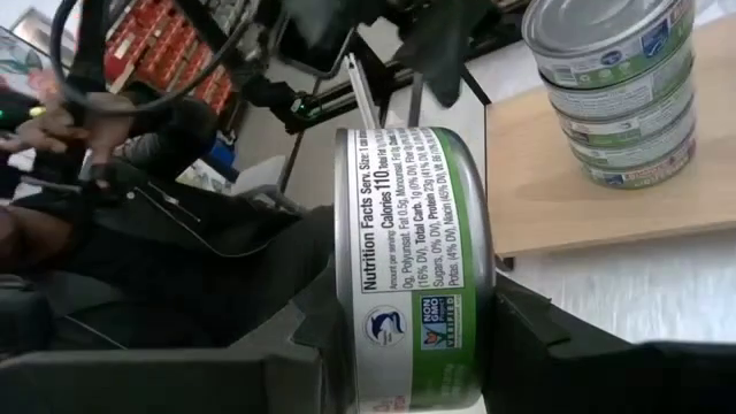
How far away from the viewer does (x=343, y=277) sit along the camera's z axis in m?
0.076

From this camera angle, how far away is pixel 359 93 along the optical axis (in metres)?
0.625

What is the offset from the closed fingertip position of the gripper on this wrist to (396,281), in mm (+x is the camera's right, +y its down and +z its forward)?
(-6, -4, -34)

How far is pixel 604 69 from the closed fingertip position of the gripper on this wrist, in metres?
0.182

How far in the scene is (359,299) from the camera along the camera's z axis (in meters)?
0.075

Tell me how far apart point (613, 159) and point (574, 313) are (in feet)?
0.472

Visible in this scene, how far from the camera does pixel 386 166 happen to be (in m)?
0.085

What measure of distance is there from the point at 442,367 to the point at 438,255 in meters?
0.024

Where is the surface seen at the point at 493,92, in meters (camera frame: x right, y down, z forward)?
(0.169, -0.165, 0.520)

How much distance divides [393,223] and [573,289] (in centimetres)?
32.8

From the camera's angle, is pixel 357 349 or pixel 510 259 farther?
pixel 510 259

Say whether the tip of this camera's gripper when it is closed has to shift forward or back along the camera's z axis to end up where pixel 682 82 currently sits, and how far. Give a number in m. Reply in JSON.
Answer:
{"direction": "forward", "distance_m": 0.112}

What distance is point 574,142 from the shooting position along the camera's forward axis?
28.7 centimetres

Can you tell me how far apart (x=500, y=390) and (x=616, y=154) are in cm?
25.8

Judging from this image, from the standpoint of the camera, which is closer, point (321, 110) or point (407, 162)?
point (407, 162)

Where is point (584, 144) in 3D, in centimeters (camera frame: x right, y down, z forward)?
(15.9, -4.9, 27.7)

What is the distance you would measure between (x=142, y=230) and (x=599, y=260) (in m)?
0.683

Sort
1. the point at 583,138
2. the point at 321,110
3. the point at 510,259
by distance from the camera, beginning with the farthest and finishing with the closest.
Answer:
1. the point at 321,110
2. the point at 510,259
3. the point at 583,138

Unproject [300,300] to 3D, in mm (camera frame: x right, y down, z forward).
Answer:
(-15, 19, 75)

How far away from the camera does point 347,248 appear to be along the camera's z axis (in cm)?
7.7

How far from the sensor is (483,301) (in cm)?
7.7

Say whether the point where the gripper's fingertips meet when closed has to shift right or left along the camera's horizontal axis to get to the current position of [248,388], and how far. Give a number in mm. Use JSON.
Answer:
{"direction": "left", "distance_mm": 23}

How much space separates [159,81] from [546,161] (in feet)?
7.853

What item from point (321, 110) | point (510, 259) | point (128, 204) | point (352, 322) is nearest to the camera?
point (352, 322)

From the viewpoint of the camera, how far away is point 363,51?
2.027ft

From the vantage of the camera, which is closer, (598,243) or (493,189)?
(598,243)

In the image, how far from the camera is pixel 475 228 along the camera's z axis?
8.0 cm
